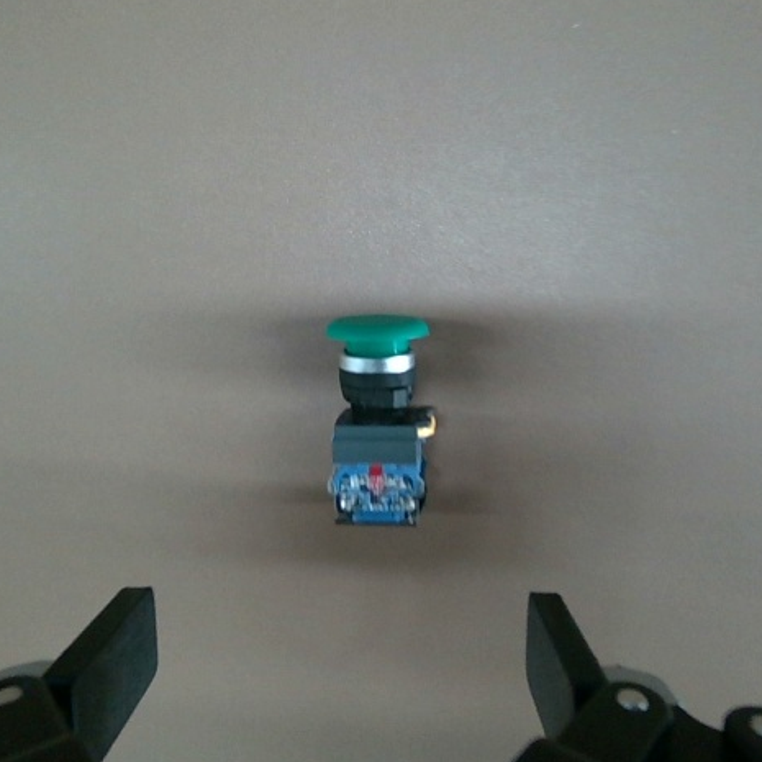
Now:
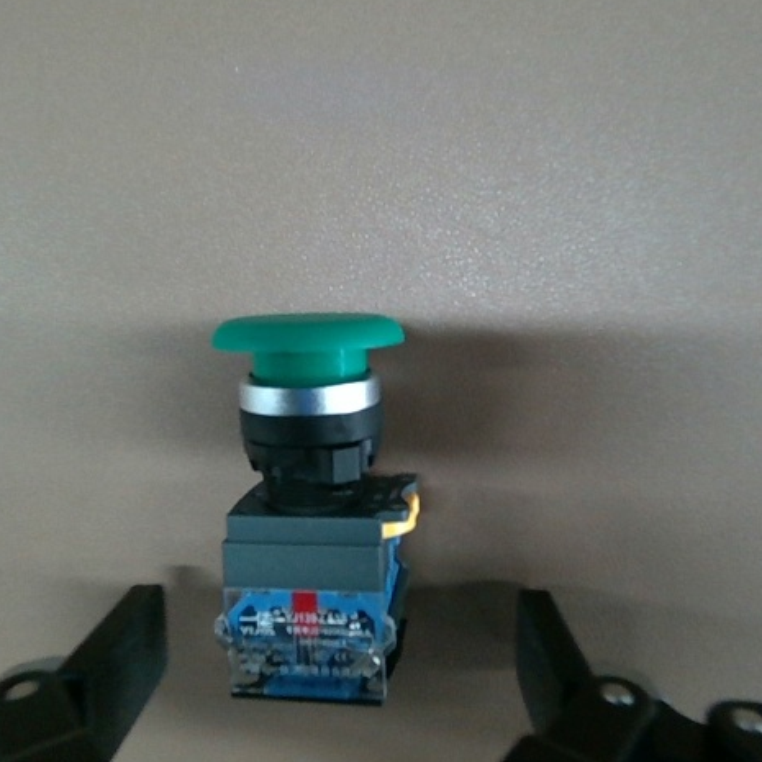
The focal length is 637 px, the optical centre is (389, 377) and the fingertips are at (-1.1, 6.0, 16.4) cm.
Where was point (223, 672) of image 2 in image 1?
[330, 510]
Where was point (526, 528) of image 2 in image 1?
[500, 437]
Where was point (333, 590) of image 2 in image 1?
[391, 464]
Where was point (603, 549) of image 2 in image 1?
[554, 455]
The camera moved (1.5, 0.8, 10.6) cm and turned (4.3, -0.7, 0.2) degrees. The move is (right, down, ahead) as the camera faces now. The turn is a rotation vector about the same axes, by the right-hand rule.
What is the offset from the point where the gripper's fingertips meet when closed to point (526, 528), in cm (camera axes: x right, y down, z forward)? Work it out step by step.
In image 1: (500, 437)
Lens distortion: small
Corrected for the turn = (500, 437) rotated by (-4.3, 0.7, -0.2) degrees = (509, 485)
Parallax in y = 485 - 528 = -43 px
Pixels from centre = 485 - 377 = 108 px
Depth = (focal length * move down - pixels from centre * move ahead) / parallax = (637 * 0.8 - 108 * 10.6) / (-43) = (509.6 - 1144.8) / (-43) = -635.2 / (-43) = 14.8 cm
Right of the camera = (x - centre x) * depth / focal length = (526 - 389) * 14.8 / 637 = 3.2 cm
Down from the camera = (y - centre y) * depth / focal length = (528 - 377) * 14.8 / 637 = 3.5 cm
From the fingertips = (right, down, depth) - fingertips = (3.2, 3.5, 14.8) - (-1.1, 6.0, 16.4) = (4.3, -2.5, -1.6) cm
Would the fingertips close on that exact spot? no
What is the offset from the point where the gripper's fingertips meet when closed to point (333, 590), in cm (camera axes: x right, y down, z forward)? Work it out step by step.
In image 1: (391, 464)
Lens distortion: small
Corrected for the turn = (391, 464) rotated by (-4.3, 0.7, -0.2) degrees = (399, 513)
Parallax in y = 513 - 590 = -77 px
Pixels from centre = 513 - 377 = 136 px
Depth = (focal length * move down - pixels from centre * move ahead) / parallax = (637 * 0.8 - 136 * 10.6) / (-77) = (509.6 - 1441.6) / (-77) = -932 / (-77) = 12.1 cm
Right of the camera = (x - centre x) * depth / focal length = (333 - 389) * 12.1 / 637 = -1.1 cm
Down from the camera = (y - centre y) * depth / focal length = (590 - 377) * 12.1 / 637 = 4.0 cm
From the fingertips = (right, down, depth) - fingertips = (-1.1, 4.0, 12.1) - (-1.1, 6.0, 16.4) = (0.0, -2.0, -4.3) cm
Would the fingertips close on that exact spot? no
